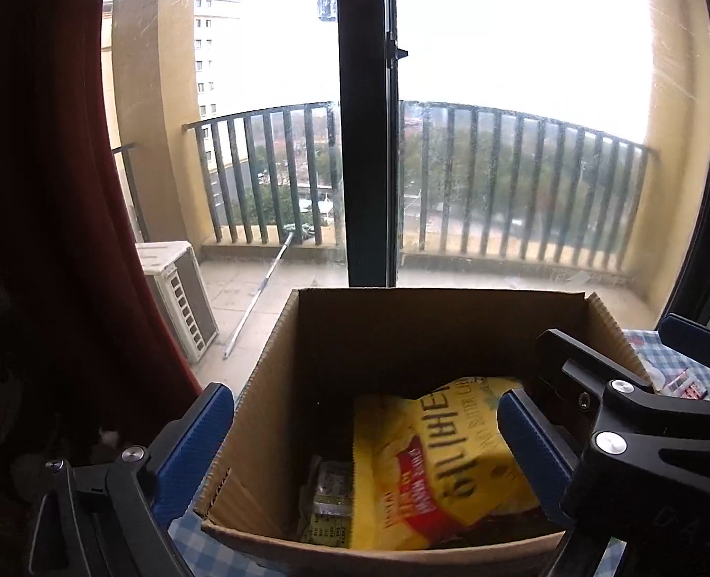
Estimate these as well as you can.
1. Tell me how far into the scene pixel x=316, y=214 sits, measured from the camera.
2.10 m
2. Tell me how far into the scene pixel x=321, y=174 sits, measured from the camera.
1.94 m
3. Tell me how far into the scene pixel x=317, y=169 sits, measured from the camera.
1.92 m
4. Tell me how far into the scene pixel x=589, y=410 sits, measured from the camera.
0.07 m
5. Tell me how far into the scene pixel x=304, y=130 sits, measured from the camera.
1.78 m
